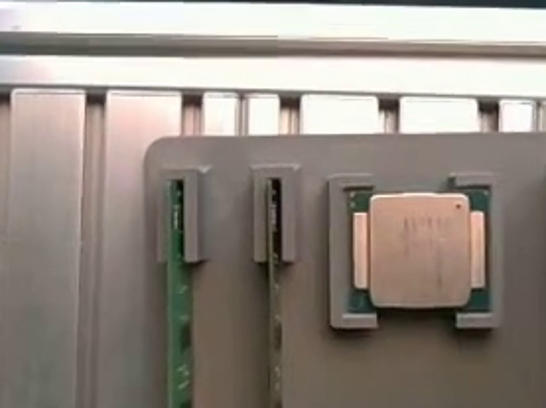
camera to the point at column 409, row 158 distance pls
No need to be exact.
Roughly 310 mm.
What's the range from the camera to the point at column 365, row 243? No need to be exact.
Roughly 296 mm.
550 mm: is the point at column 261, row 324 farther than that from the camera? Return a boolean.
False
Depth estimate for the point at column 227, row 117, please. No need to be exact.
Roughly 319 mm.
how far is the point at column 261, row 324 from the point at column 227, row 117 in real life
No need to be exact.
Roughly 85 mm.
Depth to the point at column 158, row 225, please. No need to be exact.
Roughly 285 mm.
